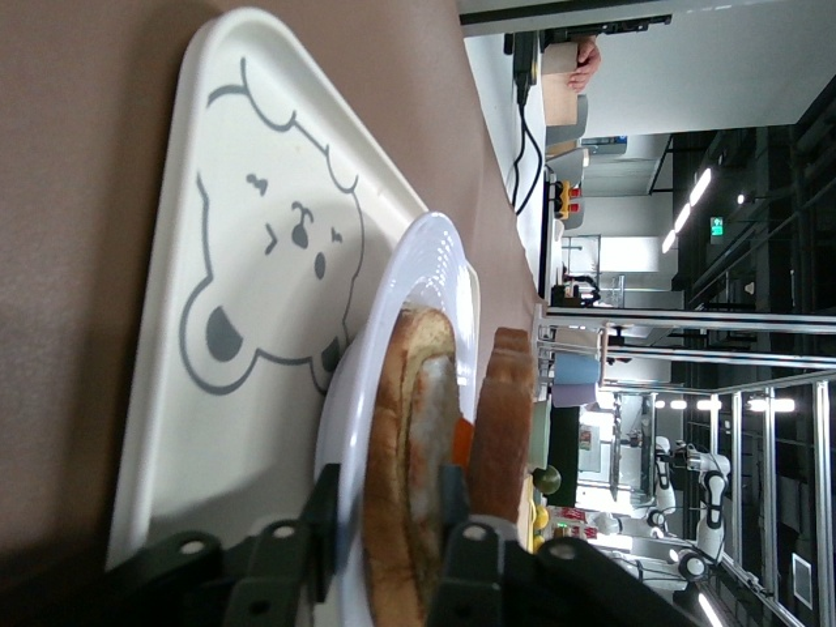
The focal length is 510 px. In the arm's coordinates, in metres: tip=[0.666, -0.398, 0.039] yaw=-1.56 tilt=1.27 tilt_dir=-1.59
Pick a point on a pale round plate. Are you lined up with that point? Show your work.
Pale round plate: pixel (423, 261)
Where the gripper would land if lowered vertically: (390, 510)
Gap right in the picture ~ 0.060 m
Gap up in the picture ~ 0.079 m
Picture right, in the arm's axes = (cos(yaw), sin(yaw)) = (cos(-1.56), sin(-1.56)) = (0.011, -1.000)
Picture up, in the arm's axes = (-sin(yaw), cos(yaw)) = (1.000, 0.011)
Move = gap right * picture right + gap up * picture up = 0.060 * (0.011, -1.000) + 0.079 * (1.000, 0.011) = (0.080, -0.059) m
New position = tip + move = (0.666, -0.398) + (0.080, -0.059) = (0.746, -0.457) m
Length of the move = sqrt(0.080**2 + (-0.059)**2) = 0.099 m
Lined up (within 0.02 m)? 0.099 >= 0.02, so no
